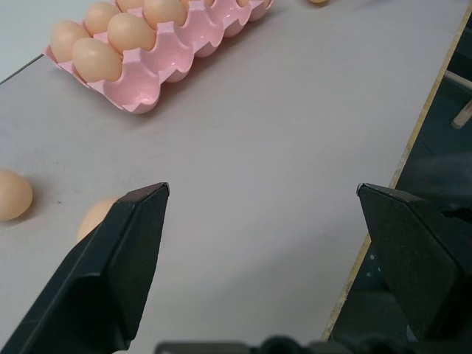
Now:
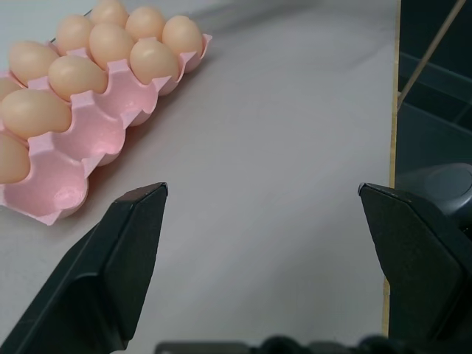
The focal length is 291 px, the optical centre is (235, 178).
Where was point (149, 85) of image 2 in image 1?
[218, 24]
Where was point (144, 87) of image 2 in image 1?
[214, 25]
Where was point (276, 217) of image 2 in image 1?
[300, 142]
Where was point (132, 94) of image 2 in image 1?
[204, 30]
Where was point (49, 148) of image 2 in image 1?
[136, 59]
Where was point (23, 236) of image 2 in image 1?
[109, 122]
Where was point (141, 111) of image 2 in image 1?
[209, 42]
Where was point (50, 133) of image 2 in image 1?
[139, 49]
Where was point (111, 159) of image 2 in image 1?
[180, 77]
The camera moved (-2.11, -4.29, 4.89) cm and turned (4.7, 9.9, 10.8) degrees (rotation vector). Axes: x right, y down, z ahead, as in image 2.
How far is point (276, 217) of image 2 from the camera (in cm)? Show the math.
In image 1: (300, 142)
Lens distortion: small
Corrected for the turn = (300, 142) rotated by (-4.7, -9.9, -10.8) degrees = (243, 160)
Parallax in y = 160 - 217 = -57 px
Pixels from centre = 160 - 178 = -18 px
Depth = (focal length * move down - pixels from centre * move ahead) / parallax = (291 * (-4.29) - (-18) * 4.89) / (-57) = (-1248.39 - (-88.02)) / (-57) = -1160.37 / (-57) = 20.4 cm
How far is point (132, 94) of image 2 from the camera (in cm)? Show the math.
In image 1: (204, 30)
Lens distortion: small
Corrected for the turn = (204, 30) rotated by (-4.7, -9.9, -10.8) degrees = (129, 66)
Parallax in y = 66 - 94 = -28 px
Pixels from centre = 66 - 178 = -112 px
Depth = (focal length * move down - pixels from centre * move ahead) / parallax = (291 * (-4.29) - (-112) * 4.89) / (-28) = (-1248.39 - (-547.68)) / (-28) = -700.71 / (-28) = 25.0 cm
